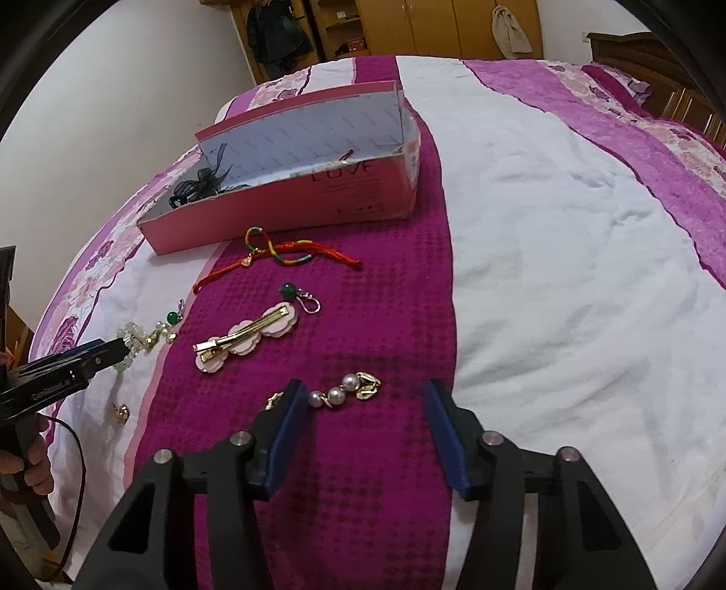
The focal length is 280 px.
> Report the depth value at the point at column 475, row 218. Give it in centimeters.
Roughly 16.9 cm from the viewpoint.
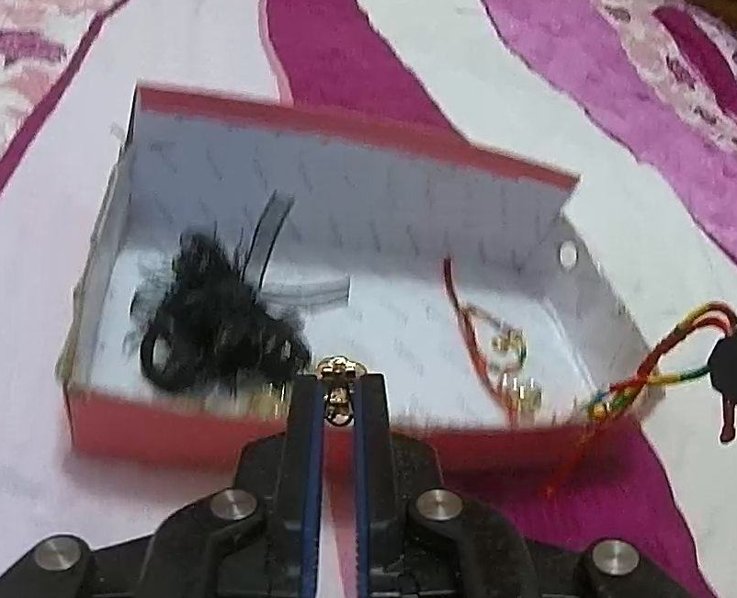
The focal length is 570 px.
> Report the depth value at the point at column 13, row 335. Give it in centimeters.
Roughly 21.9 cm from the viewpoint.
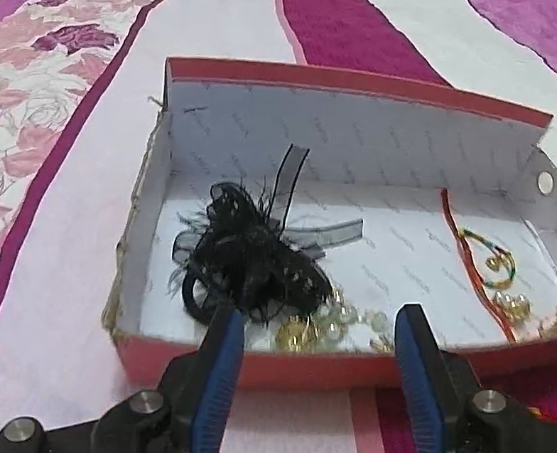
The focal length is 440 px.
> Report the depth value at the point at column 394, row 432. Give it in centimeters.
Roughly 17.9 cm from the viewpoint.
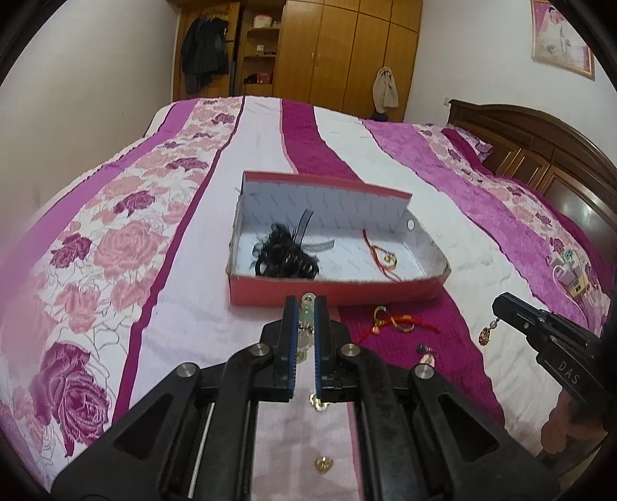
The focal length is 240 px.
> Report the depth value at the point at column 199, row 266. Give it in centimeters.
Roughly 26.7 cm from the viewpoint.
